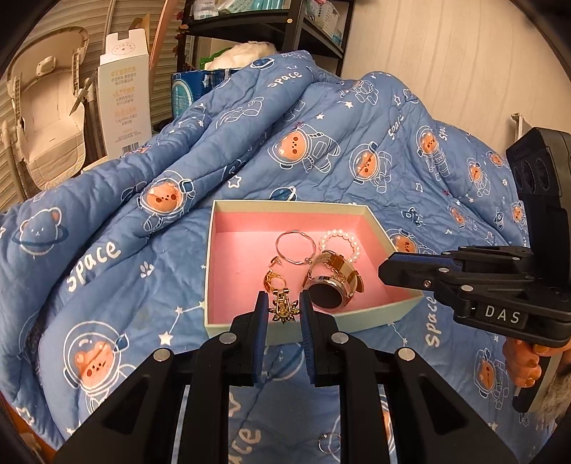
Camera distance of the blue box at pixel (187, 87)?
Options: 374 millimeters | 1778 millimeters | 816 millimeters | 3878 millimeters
374 millimeters
